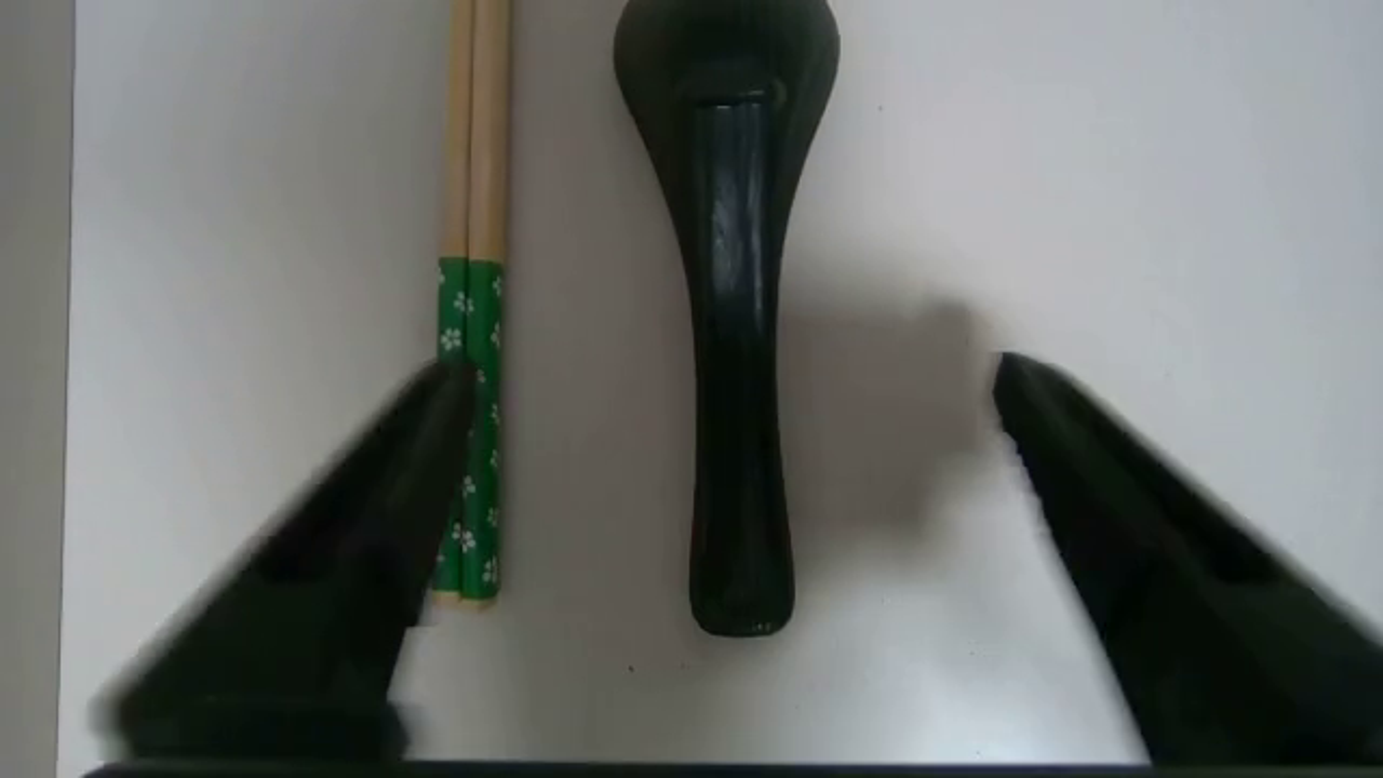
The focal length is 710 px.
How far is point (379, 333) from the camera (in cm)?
16.2
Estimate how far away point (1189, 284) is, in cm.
15.4
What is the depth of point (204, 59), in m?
0.163
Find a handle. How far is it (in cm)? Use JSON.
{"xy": [742, 541], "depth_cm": 14.7}
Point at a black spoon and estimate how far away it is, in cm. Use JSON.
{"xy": [722, 61], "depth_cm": 13.6}
